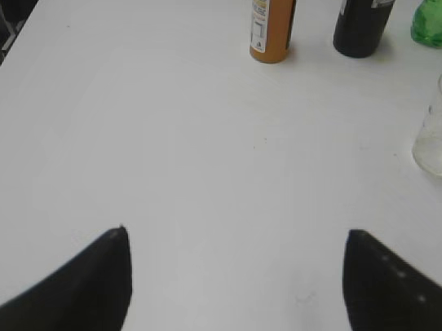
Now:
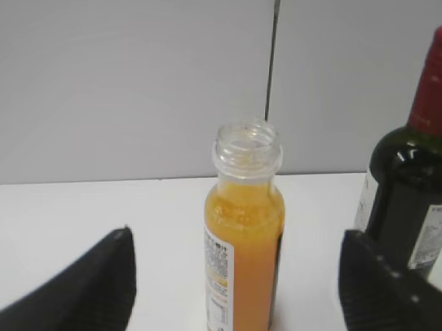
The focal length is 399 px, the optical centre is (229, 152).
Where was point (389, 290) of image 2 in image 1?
on the gripper
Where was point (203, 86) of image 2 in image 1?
out of view
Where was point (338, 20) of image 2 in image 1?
out of view
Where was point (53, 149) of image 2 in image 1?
out of view
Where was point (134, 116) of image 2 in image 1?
out of view
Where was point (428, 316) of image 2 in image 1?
on the gripper
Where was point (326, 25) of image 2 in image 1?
out of view
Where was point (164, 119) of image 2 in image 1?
out of view
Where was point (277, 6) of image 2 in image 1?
out of view
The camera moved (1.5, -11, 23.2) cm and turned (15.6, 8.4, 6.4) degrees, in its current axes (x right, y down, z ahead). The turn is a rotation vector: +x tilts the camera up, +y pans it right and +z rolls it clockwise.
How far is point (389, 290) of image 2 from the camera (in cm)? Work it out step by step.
Match in image 1: it moves with the camera, so can't triangulate
Estimated depth ≈ 8.7 cm
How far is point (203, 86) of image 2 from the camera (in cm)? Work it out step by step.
Match in image 1: out of view, so can't triangulate
Estimated depth ≈ 42.5 cm
